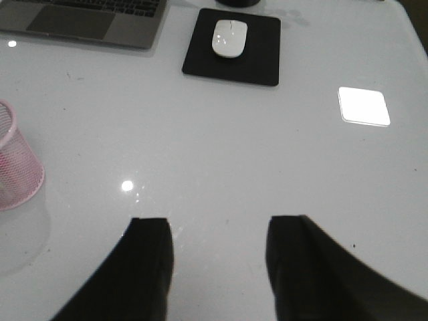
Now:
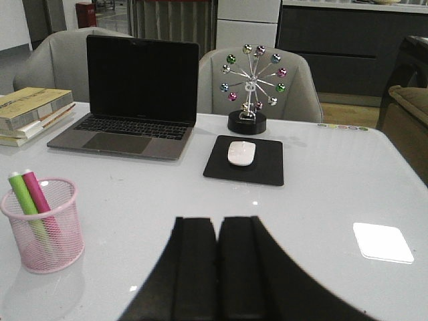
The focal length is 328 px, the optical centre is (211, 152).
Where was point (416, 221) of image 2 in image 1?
[422, 131]
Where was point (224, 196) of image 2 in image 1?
[207, 101]
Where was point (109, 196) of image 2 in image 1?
[68, 103]
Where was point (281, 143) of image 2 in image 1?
[278, 21]
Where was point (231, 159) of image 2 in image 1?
[216, 48]
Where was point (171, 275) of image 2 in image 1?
on the gripper
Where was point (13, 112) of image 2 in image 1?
out of view
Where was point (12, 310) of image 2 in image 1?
out of view
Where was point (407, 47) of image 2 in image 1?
out of view
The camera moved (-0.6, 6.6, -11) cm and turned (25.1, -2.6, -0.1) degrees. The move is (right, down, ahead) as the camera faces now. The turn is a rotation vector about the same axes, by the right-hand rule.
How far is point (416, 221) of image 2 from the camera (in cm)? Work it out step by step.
In image 1: (422, 131)
Lens distortion: small
With the camera's turn undone = (422, 131) rotated by (-25.1, 2.6, 0.1) degrees = (460, 283)
Parallax in y = 283 − 221 = 62 px
Pixels from centre = 283 − 152 = 131 px
Depth = (focal length × move down − pixels from centre × move ahead) / parallax = (328 × 6.6 − 131 × (-11)) / 62 = (2164.8 − (-1441)) / 62 = 3605.8 / 62 = 58.2 cm
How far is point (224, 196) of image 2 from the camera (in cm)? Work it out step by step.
In image 1: (207, 101)
Lens distortion: small
With the camera's turn undone = (207, 101) rotated by (-25.1, 2.6, 0.1) degrees = (222, 248)
Parallax in y = 248 − 196 = 52 px
Pixels from centre = 248 − 152 = 96 px
Depth = (focal length × move down − pixels from centre × move ahead) / parallax = (328 × 6.6 − 96 × (-11)) / 52 = (2164.8 − (-1056)) / 52 = 3220.8 / 52 = 61.9 cm
